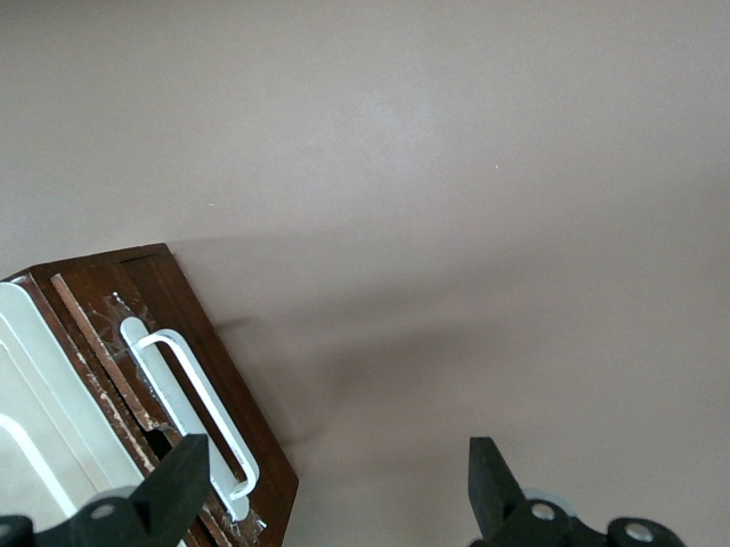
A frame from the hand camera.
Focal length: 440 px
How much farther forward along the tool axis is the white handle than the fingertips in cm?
20.1cm.

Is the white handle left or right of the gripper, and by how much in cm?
Left by 10.7cm.

